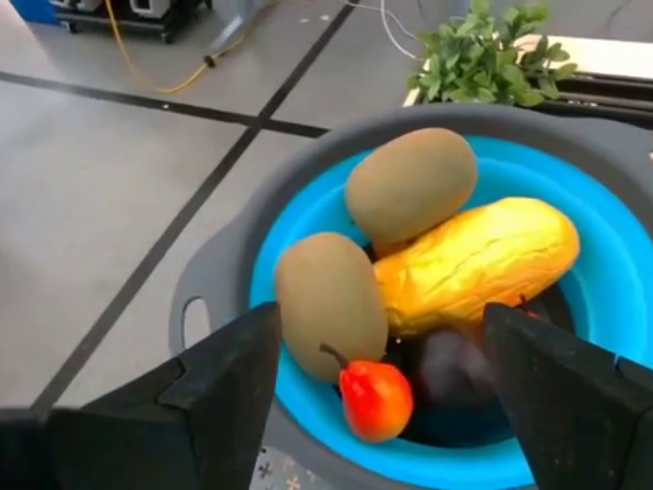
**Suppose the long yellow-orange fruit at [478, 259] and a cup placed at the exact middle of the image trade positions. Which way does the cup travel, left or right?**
Right

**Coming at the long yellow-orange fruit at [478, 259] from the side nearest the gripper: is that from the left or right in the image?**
Left

